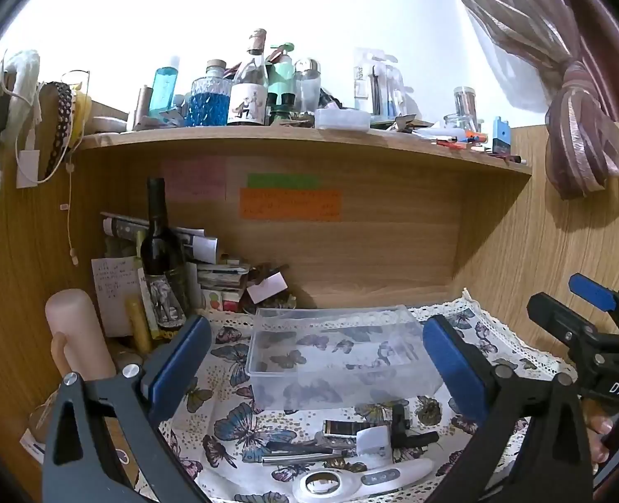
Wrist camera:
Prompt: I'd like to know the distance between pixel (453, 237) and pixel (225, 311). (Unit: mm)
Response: around 552 millimeters

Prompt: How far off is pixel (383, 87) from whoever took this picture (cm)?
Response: around 42.1 centimeters

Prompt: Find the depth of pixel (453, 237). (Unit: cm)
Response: around 57.2 centimeters

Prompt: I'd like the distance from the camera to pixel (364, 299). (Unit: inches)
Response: around 23.1 inches

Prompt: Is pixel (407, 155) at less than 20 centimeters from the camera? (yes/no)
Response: no

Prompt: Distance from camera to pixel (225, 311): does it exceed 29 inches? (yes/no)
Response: no

